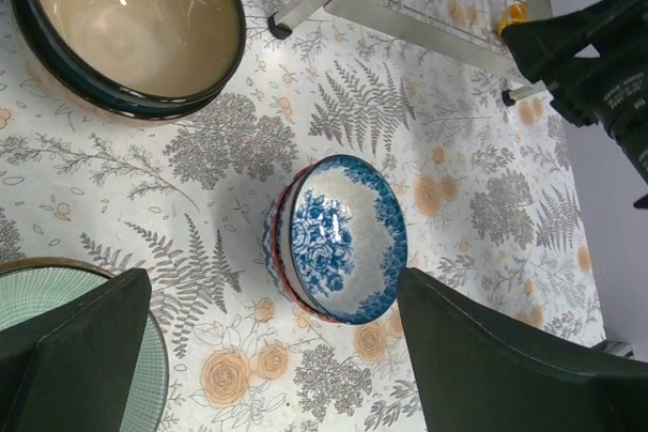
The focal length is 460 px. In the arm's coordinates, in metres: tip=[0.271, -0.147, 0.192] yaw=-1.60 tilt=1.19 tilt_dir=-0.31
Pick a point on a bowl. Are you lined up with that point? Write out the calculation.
Bowl: at (341, 225)
Spot straight below the gripper: (115, 295)
Gap right in the image ≈ 0.165 m
Gap up in the image ≈ 0.062 m
Image right, in the arm's axes = (cos(yaw), sin(yaw)) = (cos(-1.60), sin(-1.60)) = (-0.029, -1.000)
Image up, in the arm's axes = (-sin(yaw), cos(yaw)) = (1.000, -0.029)
Move = gap right * image right + gap up * image up = 0.165 * (-0.029, -1.000) + 0.062 * (1.000, -0.029) = (0.057, -0.167) m
New position = tip + move = (0.271, -0.147) + (0.057, -0.167) = (0.328, -0.314) m
Distance to move = sqrt(0.057^2 + (-0.167)^2) = 0.176 m
Lined up (within 0.02 m)? 0.176 >= 0.02, so no
